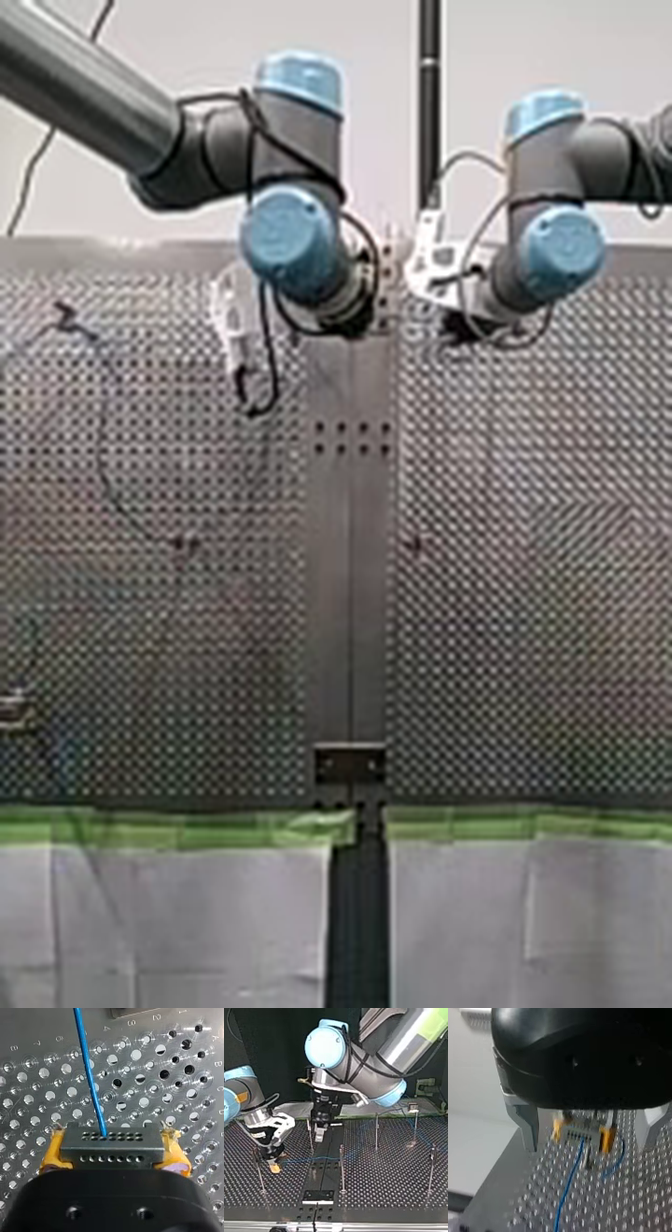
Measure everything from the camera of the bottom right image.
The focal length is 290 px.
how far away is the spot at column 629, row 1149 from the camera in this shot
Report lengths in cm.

about 48.0 centimetres

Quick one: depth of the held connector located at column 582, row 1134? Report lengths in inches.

about 12.2 inches

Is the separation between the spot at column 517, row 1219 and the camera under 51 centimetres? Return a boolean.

true

